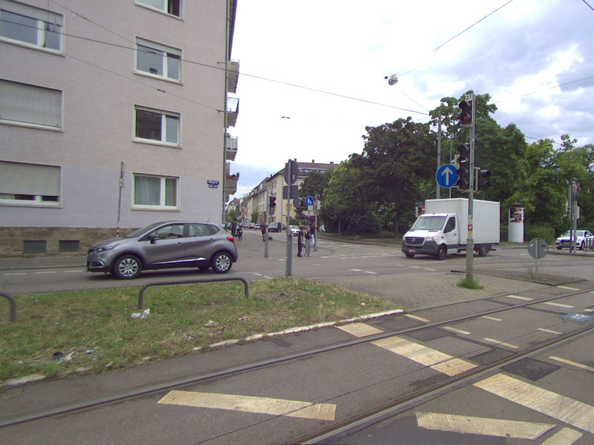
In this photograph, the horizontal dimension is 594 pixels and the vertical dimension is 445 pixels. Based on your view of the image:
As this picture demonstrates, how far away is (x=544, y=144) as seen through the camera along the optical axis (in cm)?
3919

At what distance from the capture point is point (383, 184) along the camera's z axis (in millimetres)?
35927

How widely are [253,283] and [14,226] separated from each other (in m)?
11.2

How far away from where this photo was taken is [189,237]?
35.4ft

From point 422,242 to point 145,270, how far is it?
12458 millimetres

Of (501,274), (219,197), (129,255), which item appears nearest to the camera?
(129,255)

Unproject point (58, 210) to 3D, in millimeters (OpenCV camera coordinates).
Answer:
(-9438, -458, 15018)

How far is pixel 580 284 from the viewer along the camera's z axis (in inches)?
369

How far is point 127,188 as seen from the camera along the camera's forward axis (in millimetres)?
16357

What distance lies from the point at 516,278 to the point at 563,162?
124 feet

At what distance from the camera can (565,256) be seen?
731 inches

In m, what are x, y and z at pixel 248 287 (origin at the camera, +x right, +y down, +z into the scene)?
(-1.03, 1.34, 7.88)

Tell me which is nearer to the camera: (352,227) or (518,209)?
(518,209)

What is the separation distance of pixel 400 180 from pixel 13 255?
31783 millimetres

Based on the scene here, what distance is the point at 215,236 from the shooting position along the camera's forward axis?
440 inches

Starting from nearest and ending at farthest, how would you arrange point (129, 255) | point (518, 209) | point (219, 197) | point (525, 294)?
point (525, 294) < point (129, 255) < point (219, 197) < point (518, 209)

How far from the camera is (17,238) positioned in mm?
14349

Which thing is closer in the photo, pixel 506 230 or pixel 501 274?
pixel 501 274

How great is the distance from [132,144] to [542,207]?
145 feet

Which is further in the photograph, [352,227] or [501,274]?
[352,227]

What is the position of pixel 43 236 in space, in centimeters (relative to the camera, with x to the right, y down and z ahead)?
(-983, 51, 1479)

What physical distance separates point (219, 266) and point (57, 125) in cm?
906

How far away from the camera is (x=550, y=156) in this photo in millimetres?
39023
